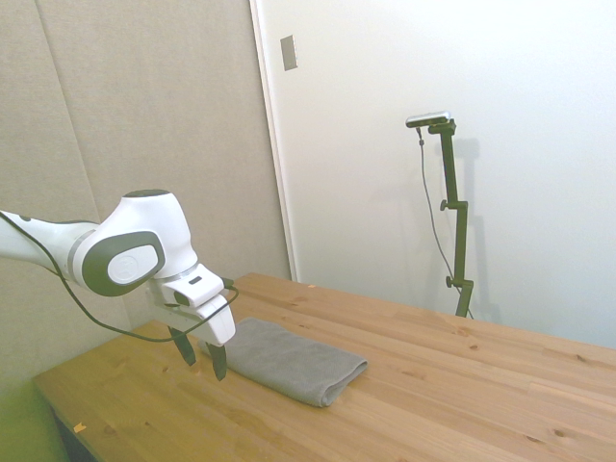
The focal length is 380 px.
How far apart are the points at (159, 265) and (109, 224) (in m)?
0.09
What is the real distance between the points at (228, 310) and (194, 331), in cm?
7.9
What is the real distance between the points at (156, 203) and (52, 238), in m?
0.16
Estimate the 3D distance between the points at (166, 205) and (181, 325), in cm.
22.2
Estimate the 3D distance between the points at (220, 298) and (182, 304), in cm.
6.2
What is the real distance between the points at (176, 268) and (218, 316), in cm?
10.0
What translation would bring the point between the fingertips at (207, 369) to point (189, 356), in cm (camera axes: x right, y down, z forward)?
-3.8, -1.9, 1.4
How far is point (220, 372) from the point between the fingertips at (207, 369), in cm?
5.1
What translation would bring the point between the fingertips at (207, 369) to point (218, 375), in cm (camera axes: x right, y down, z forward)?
3.0, -0.3, -4.2
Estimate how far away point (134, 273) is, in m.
0.53
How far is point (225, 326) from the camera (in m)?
0.61
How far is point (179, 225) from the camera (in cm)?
59.4
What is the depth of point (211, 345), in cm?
64.3
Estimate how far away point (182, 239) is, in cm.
59.9
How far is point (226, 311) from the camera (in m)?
0.61
